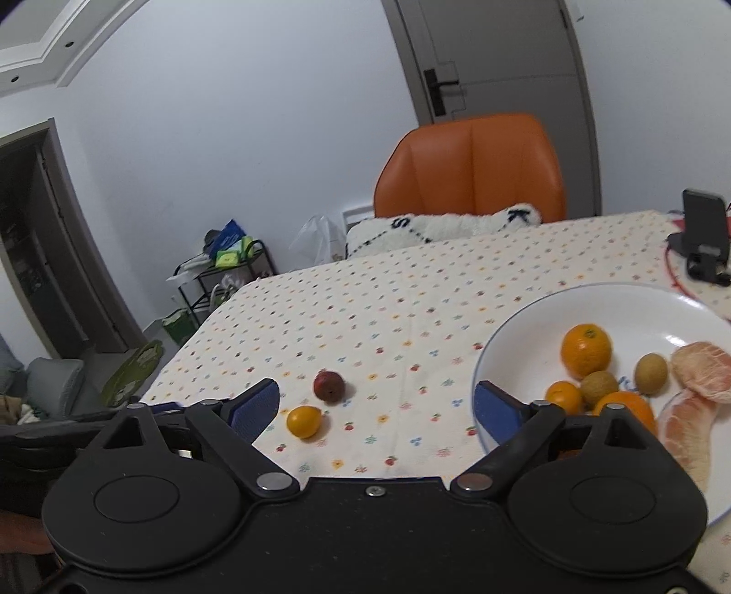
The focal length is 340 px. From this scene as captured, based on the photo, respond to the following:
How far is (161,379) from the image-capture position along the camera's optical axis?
374 millimetres

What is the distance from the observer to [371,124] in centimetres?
152.2

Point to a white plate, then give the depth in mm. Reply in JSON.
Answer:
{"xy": [511, 329], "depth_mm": 232}

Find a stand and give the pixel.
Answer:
[704, 237]

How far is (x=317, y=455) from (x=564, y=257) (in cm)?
34.4

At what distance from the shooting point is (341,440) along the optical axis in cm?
23.5

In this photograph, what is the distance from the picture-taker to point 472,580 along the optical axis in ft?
0.110

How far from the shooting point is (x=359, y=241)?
831mm

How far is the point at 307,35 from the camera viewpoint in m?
1.298

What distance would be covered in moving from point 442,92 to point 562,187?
1.116 metres

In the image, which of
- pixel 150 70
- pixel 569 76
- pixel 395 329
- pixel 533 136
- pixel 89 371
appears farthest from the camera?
pixel 89 371

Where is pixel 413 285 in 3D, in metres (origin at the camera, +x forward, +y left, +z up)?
(0.410, -0.045, 0.019)

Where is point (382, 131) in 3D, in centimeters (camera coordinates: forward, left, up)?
(153.3, -3.1, 83.6)

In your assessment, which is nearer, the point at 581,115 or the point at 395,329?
the point at 395,329

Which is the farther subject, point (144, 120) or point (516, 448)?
point (144, 120)

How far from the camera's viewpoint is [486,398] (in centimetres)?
11.4

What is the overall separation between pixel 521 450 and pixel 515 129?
760 mm

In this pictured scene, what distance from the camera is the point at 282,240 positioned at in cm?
192.7

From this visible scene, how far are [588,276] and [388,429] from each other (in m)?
0.262
